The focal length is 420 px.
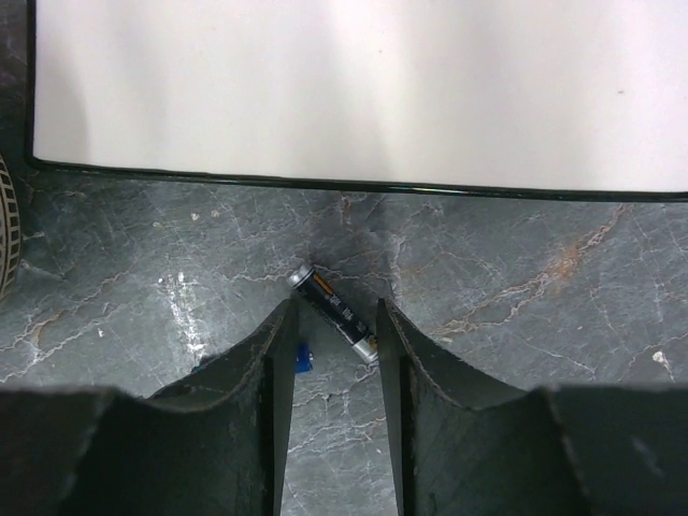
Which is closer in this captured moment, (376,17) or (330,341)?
(376,17)

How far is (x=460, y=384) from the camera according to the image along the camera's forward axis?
3.04 inches

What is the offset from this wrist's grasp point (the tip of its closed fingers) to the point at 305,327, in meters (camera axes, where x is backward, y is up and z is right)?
(-0.005, -0.007, -0.011)

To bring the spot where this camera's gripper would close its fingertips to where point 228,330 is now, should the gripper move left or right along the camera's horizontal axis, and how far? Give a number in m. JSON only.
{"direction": "left", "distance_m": 0.039}

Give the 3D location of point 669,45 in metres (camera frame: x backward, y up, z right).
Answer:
(-0.131, 0.067, 0.103)

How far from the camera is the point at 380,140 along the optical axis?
0.134 metres

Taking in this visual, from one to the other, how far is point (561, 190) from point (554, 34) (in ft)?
0.163

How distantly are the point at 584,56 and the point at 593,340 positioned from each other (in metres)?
0.102

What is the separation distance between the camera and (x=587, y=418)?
0.033 meters

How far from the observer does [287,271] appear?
0.498 ft

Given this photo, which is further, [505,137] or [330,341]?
[330,341]

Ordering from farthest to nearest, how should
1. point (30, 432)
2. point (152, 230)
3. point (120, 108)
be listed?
point (152, 230) → point (120, 108) → point (30, 432)

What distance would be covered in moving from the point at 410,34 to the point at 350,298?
9.0cm

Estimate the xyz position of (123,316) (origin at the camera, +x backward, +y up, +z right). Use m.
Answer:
(-0.151, -0.021, -0.079)

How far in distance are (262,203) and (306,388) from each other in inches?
2.77

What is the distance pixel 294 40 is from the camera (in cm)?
13.1

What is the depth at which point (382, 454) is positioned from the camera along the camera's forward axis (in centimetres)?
16.2

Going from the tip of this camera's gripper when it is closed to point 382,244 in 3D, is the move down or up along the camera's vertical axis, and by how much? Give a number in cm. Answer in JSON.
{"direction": "up", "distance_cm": 2.3}

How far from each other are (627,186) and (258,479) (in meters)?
0.135

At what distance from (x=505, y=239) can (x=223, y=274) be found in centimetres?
10.4

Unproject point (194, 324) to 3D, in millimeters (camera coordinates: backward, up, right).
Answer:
(-153, -24, -54)

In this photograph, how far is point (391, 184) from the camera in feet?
0.437

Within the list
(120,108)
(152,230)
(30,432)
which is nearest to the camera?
(30,432)

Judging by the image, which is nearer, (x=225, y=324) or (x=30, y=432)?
(x=30, y=432)

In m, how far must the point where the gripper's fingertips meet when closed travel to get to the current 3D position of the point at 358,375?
0.028

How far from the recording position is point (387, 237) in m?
0.152

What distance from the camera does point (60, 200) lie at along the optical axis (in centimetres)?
14.5
